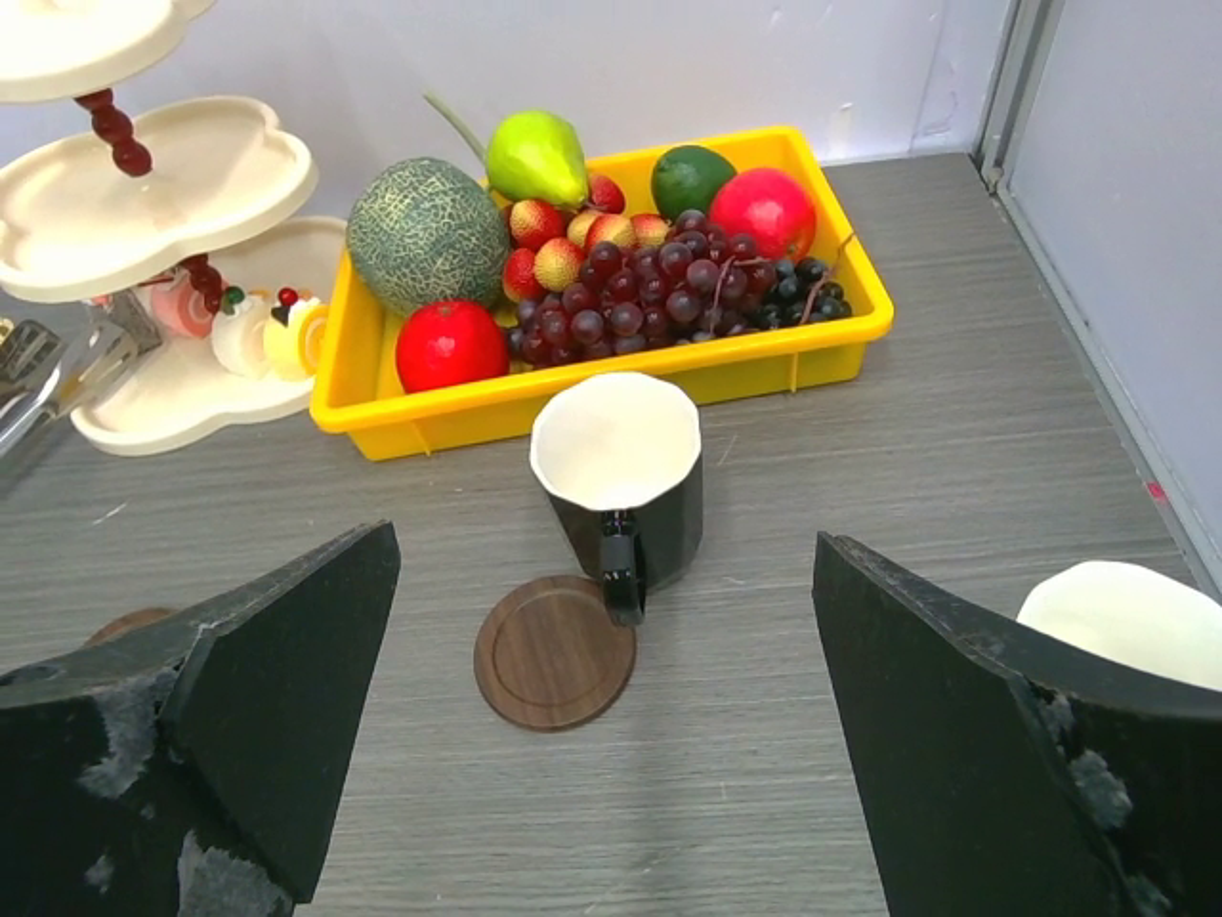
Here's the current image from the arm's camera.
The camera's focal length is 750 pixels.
the black mug measured length: 4.5 inches.
point-to-point distance the black mug near <617, 463>–the wooden coaster near <554, 660>: 4.7 inches.
the black mug distance from lens: 14.4 inches.
gripper opening for the black mug: 3.0 inches.
